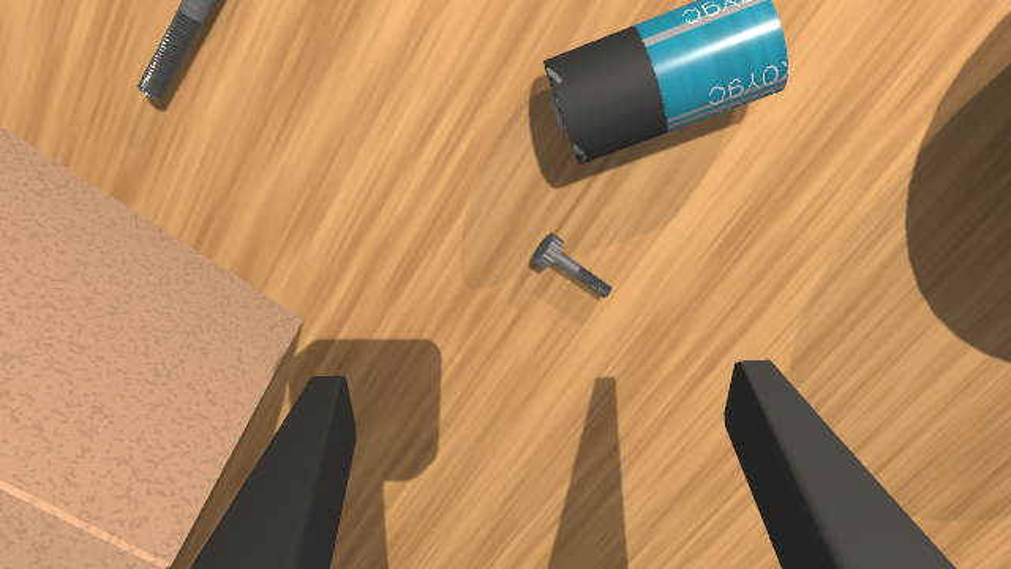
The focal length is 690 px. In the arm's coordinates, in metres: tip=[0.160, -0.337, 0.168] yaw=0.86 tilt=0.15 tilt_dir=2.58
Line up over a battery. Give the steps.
Battery: pixel (667, 73)
Going straight down, the gripper lands at: (527, 238)
Offset right in the picture ≈ 0.030 m
Offset up in the picture ≈ 0.048 m
Picture right, in the arm's axes = (cos(yaw), sin(yaw)) = (cos(0.86), sin(0.86)) = (0.652, 0.758)
Picture up, in the arm's axes = (-sin(yaw), cos(yaw)) = (-0.758, 0.652)
Move = offset right × picture right + offset up × picture up = 0.030 × (0.652, 0.758) + 0.048 × (-0.758, 0.652) = (-0.017, 0.054) m
Target = tip + move = (0.160, -0.337) + (-0.017, 0.054) = (0.143, -0.283) m
Distance to move = √((-0.017)² + 0.054²) = 0.057 m
Already lined up (within 0.02 m)? 0.057 ≥ 0.02, so no
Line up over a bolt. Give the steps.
Bolt: pixel (567, 264)
Going straight down, the gripper lands at: (527, 238)
Offset right in the picture ≈ 0.010 m
Offset up in the picture ≈ -0.006 m
Picture right, in the arm's axes = (cos(yaw), sin(yaw)) = (cos(0.86), sin(0.86)) = (0.652, 0.758)
Picture up, in the arm's axes = (-sin(yaw), cos(yaw)) = (-0.758, 0.652)
Move = offset right × picture right + offset up × picture up = 0.010 × (0.652, 0.758) + (-0.006) × (-0.758, 0.652) = (0.011, 0.004) m
Target = tip + move = (0.160, -0.337) + (0.011, 0.004) = (0.171, -0.333) m
Distance to move = √(0.011² + 0.004²) = 0.012 m
Already lined up (within 0.02 m)? 0.012 < 0.02, so yes
